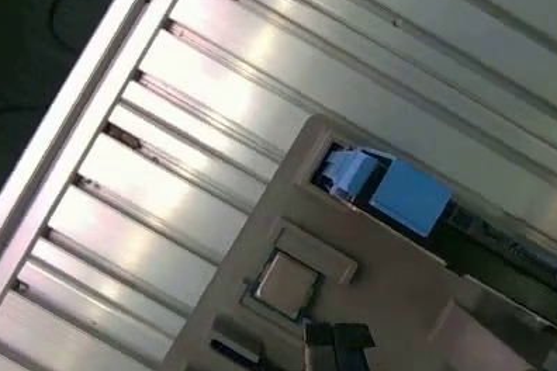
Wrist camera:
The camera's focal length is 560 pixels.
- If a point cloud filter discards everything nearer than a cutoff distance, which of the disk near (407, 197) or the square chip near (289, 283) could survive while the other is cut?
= the square chip
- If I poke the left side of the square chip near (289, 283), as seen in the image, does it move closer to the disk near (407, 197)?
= yes
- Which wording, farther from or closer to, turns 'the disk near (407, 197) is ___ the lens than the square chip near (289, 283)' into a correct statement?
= closer to
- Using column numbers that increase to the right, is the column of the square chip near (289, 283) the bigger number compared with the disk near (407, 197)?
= no
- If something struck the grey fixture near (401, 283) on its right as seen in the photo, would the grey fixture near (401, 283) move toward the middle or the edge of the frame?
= the middle
